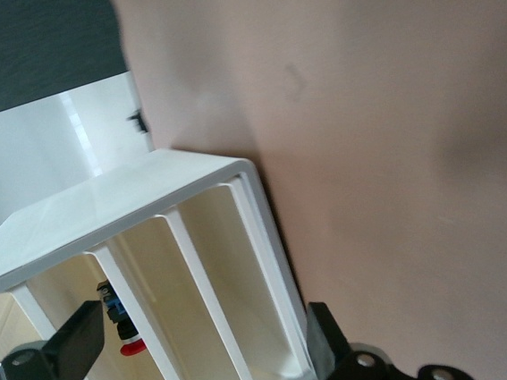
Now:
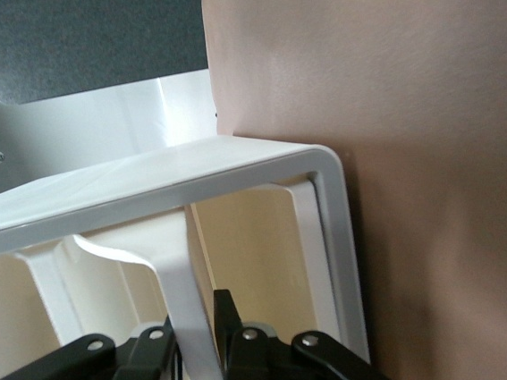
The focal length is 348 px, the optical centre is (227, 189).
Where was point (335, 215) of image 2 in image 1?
[255, 193]
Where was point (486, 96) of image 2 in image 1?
[299, 137]
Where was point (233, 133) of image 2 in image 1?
[171, 147]
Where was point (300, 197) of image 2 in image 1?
[235, 187]
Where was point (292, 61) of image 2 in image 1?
[214, 106]
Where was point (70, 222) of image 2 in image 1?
[119, 224]
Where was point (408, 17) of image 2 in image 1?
[268, 101]
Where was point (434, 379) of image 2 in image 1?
[313, 261]
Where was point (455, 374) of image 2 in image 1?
[318, 253]
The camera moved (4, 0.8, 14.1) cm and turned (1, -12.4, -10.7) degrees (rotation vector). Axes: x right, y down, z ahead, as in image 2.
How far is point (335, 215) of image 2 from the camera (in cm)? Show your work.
Match in image 1: (255, 193)
Lens distortion: small
With the camera's turn undone = (255, 193) rotated by (-1, 12.4, 10.7) degrees = (331, 212)
Disparity in x = 331 - 335 = -4 px, too small to triangulate
Depth by eye: about 17.7 cm
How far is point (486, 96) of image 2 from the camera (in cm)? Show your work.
Match in image 1: (299, 137)
Lens distortion: small
With the camera's turn undone = (299, 137) rotated by (-1, 12.4, 10.7) degrees = (391, 162)
Disparity in x = 391 - 486 = -95 px
Pixels from centre = 391 - 227 = 164 px
Depth = (focal length * move right - pixels from centre * move ahead) / disparity = (348 * 4 - 164 * 14.1) / (-95) = (1392 - 2312.4) / (-95) = -920.4 / (-95) = 9.7 cm
